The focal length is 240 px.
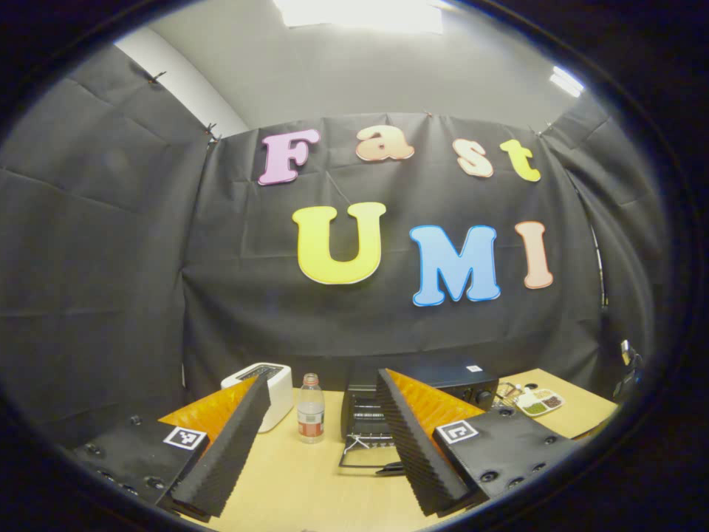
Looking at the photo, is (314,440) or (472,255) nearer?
(314,440)

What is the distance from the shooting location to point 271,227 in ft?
2.930

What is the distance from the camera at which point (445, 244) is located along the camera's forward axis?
85.9 centimetres

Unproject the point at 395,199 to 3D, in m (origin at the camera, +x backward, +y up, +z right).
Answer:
(-0.909, 0.302, 0.171)

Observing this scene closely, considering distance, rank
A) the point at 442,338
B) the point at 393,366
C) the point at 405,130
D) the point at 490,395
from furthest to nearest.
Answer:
the point at 405,130 → the point at 442,338 → the point at 393,366 → the point at 490,395

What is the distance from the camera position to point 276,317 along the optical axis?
0.836m

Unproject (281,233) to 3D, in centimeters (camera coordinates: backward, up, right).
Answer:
(-88.7, 14.9, -28.5)

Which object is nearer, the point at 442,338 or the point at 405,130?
the point at 442,338

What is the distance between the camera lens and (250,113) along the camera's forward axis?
72.77 inches

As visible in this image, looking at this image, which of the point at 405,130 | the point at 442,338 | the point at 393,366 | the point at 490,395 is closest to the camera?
the point at 490,395

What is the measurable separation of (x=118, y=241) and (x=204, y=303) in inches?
18.36

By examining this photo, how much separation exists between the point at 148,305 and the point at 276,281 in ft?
1.695

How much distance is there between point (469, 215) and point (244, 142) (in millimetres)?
1180

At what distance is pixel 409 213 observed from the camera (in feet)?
2.940

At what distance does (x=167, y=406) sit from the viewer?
54.0cm

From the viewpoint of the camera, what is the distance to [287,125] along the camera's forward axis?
102.9 centimetres

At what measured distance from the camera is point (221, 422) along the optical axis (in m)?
0.073

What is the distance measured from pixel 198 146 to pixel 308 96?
1471 mm

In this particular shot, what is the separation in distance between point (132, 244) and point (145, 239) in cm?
7.0

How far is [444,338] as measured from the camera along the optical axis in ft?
2.621

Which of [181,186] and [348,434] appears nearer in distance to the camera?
[348,434]

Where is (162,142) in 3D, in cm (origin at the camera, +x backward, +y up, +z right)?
(-67.8, 68.0, -85.6)

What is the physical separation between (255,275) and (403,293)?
0.563 m
